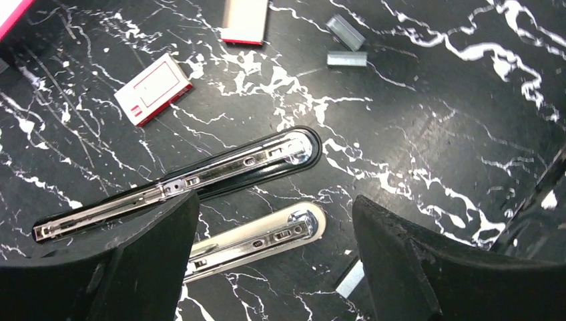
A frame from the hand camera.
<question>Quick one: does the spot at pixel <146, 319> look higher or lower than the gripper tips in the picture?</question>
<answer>Lower.</answer>
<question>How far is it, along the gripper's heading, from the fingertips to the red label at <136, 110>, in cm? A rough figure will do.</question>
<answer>About 14 centimeters.</answer>
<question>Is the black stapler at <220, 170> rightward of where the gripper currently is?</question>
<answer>No.</answer>
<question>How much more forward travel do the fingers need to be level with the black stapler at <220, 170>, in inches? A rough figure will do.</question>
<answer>About 3 inches.</answer>
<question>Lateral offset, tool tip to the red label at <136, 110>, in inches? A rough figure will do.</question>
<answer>5 inches to the left.</answer>
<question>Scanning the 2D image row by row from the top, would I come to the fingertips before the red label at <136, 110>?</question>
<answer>No.</answer>
